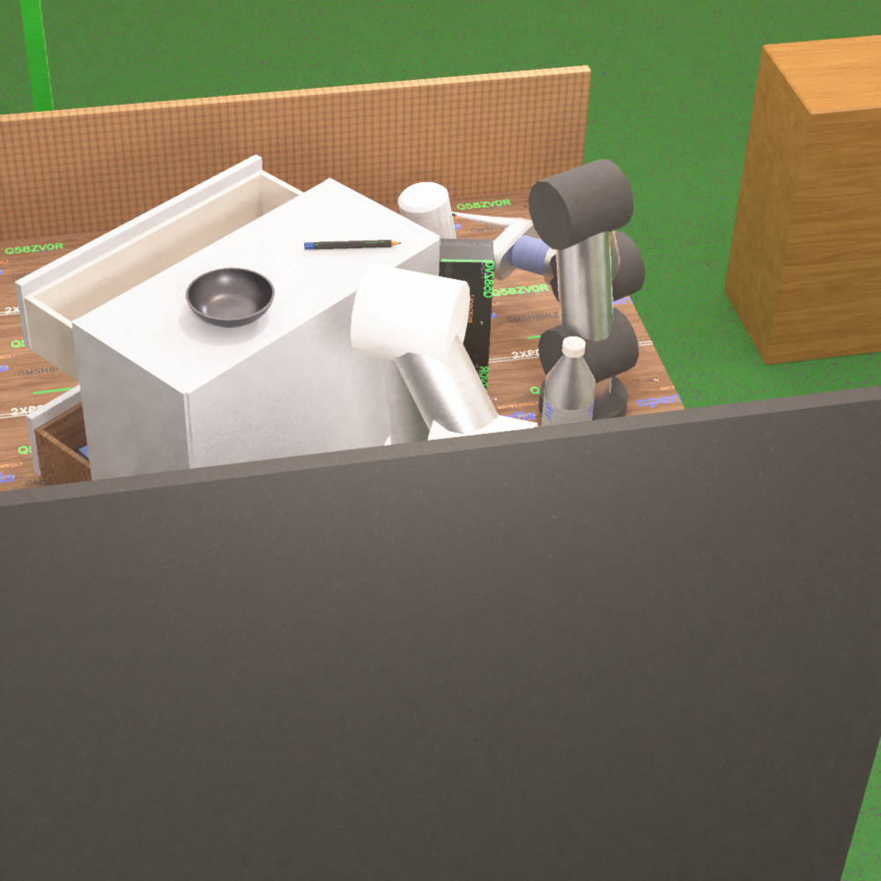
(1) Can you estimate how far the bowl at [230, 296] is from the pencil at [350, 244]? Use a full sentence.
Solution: The direct distance between the pencil at [350, 244] and the bowl at [230, 296] works out to 0.18m.
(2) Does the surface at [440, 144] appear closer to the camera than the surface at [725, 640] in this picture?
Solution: Nope
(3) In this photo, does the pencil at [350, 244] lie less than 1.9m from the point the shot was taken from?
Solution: Nope
